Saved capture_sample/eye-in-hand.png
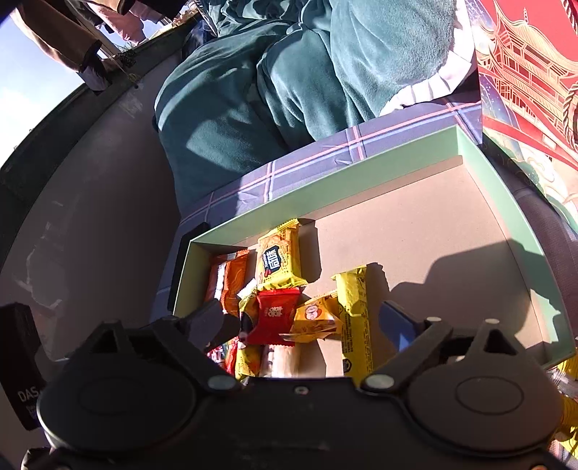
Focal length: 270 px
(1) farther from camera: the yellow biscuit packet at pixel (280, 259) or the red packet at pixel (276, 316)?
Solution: Probably the yellow biscuit packet.
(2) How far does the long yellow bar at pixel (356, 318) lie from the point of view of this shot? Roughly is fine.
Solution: I'd estimate 22 cm.
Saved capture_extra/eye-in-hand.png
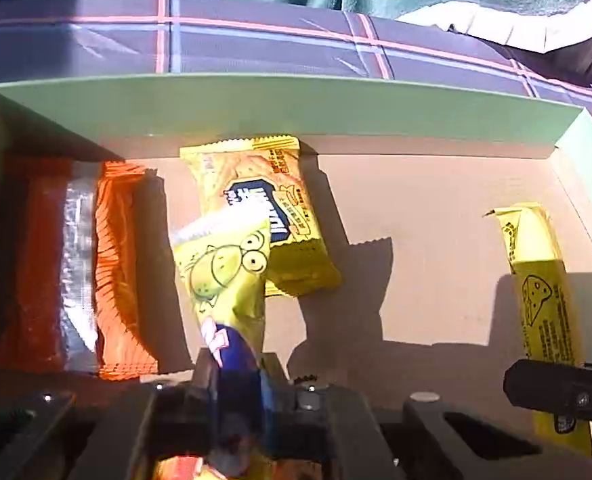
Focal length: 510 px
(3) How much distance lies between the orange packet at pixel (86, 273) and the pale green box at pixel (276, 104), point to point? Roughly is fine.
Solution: They're about 13 cm apart.
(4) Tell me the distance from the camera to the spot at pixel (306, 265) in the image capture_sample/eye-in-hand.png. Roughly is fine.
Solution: Estimated at 31 cm.
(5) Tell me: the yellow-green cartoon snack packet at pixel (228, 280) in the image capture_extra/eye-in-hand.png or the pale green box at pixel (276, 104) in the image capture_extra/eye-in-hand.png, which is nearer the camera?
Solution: Going with the yellow-green cartoon snack packet.
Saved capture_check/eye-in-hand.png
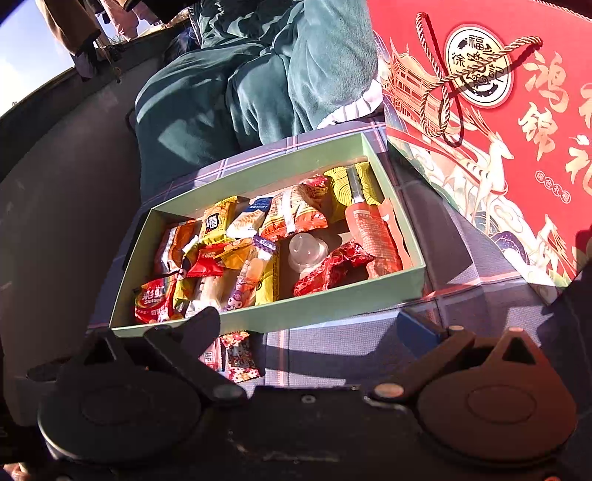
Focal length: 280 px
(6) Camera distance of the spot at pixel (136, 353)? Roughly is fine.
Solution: Its depth is about 7 cm.
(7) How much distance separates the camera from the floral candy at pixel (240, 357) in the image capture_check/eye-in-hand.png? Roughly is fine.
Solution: 26 cm.
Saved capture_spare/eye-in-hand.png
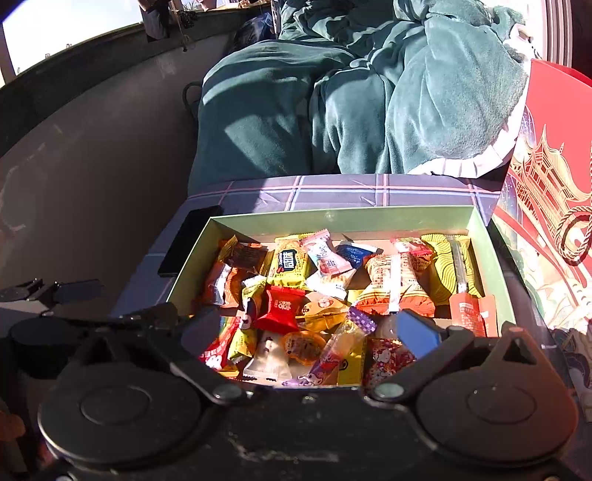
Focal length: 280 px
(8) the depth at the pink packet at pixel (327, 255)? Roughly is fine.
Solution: 33 cm.
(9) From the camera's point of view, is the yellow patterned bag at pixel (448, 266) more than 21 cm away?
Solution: yes
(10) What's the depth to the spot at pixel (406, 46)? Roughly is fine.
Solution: The spot at pixel (406, 46) sits about 46 cm away.
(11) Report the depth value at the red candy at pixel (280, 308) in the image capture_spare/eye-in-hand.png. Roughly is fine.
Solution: Looks like 30 cm.
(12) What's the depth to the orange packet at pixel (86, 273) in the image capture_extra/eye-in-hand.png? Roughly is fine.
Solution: Looks like 19 cm.
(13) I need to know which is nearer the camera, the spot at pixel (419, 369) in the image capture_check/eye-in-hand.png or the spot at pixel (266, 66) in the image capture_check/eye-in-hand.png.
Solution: The spot at pixel (419, 369) in the image capture_check/eye-in-hand.png sits closer.
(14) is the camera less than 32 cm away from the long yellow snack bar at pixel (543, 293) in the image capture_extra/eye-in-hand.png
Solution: yes
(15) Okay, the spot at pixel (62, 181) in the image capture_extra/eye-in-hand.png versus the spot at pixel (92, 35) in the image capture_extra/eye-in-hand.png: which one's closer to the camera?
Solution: The spot at pixel (62, 181) in the image capture_extra/eye-in-hand.png, I think.
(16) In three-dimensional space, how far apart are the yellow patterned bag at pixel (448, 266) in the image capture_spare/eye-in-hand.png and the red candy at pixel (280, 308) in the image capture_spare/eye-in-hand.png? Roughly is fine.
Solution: The distance is about 20 cm.
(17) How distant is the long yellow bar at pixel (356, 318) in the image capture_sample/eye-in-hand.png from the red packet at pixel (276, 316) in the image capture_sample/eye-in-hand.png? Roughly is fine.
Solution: That's roughly 8 cm.
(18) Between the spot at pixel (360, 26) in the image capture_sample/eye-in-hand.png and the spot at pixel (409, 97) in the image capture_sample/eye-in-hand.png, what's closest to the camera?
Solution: The spot at pixel (360, 26) in the image capture_sample/eye-in-hand.png sits closer.
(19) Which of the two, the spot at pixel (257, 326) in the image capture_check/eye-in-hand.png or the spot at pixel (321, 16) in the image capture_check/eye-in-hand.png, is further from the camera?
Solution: The spot at pixel (321, 16) in the image capture_check/eye-in-hand.png lies farther out.
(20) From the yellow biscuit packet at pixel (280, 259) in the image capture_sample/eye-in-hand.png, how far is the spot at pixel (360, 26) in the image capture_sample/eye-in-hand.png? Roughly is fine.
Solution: Estimated: 34 cm.
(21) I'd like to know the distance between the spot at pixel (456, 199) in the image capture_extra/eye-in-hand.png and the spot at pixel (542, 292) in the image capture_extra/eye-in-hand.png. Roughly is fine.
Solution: Roughly 12 cm.
